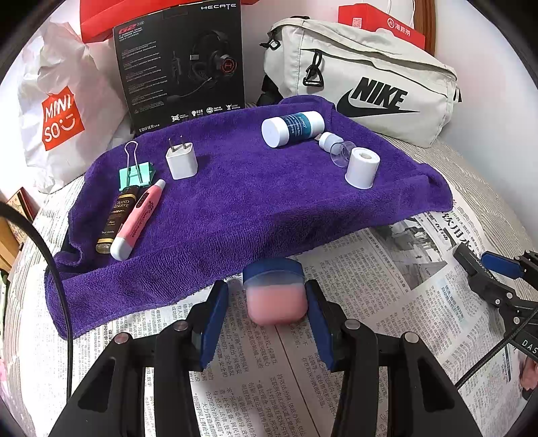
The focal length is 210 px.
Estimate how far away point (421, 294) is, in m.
0.12
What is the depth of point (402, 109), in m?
0.23
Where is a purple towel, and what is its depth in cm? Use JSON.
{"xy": [255, 201], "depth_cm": 17.0}
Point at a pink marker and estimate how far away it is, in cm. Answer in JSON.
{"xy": [127, 235], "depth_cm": 13.4}
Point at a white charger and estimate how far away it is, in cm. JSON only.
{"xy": [182, 161], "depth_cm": 18.3}
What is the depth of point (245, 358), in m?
0.10
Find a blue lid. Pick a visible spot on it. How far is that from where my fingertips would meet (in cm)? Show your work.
Where the fingertips would meet: pixel (265, 287), depth ~ 13.1 cm
Blue lid: pixel (269, 264), depth ~ 11.3 cm
Ahead = object depth - fingertip depth = 11.3 - 13.1 = -1.8 cm
Right of the fingertips ~ 0.2 cm
Down from the fingertips ~ -1.8 cm
Straight-line distance = sqrt(ahead**2 + right**2 + down**2) = sqrt((-1.8)**2 + 0.2**2 + (-1.8)**2) = 2.6 cm
